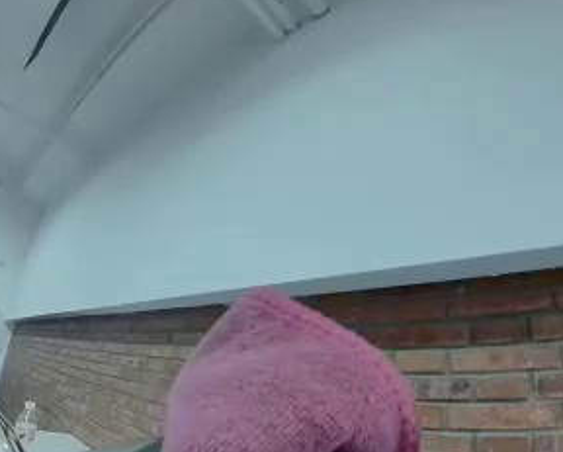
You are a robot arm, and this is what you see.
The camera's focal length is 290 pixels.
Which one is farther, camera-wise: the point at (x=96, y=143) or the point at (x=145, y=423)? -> The point at (x=96, y=143).
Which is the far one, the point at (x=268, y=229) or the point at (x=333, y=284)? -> The point at (x=268, y=229).
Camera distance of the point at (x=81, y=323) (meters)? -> 1.50m.
